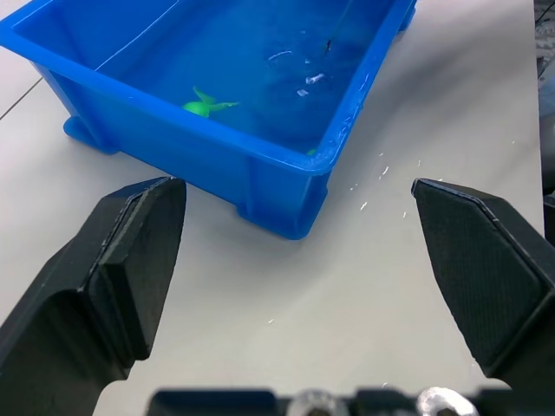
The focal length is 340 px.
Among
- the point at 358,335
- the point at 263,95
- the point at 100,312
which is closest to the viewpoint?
the point at 100,312

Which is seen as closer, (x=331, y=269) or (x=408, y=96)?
(x=331, y=269)

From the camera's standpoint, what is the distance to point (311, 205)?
221 mm

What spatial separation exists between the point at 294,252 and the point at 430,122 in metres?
0.17

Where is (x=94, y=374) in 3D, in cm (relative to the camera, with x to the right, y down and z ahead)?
(-3.3, 3.0, 6.1)

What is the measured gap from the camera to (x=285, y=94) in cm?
26.7

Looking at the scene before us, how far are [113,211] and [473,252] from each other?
2.92 inches

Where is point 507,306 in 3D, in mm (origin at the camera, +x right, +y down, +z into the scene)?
(43, 18, 62)

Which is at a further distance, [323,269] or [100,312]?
[323,269]

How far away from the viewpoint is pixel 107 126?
0.22 metres

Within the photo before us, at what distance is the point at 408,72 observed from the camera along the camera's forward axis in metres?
0.31

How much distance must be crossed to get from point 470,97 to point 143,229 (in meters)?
0.33

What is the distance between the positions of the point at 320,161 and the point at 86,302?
0.12 metres

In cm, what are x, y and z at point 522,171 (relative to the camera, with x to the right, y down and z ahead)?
(18.9, -2.7, 25.8)

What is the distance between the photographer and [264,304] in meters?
0.20

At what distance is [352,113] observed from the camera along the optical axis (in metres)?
0.17

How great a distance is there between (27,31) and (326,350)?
24.7 cm

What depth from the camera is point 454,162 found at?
26.1 centimetres

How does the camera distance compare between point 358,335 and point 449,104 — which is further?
point 449,104

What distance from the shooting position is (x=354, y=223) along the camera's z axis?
0.743 feet

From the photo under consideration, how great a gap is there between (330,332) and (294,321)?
0.069ft

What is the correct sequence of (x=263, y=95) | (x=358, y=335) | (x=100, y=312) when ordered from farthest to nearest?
(x=263, y=95) > (x=358, y=335) > (x=100, y=312)

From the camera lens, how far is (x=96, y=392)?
0.06 meters
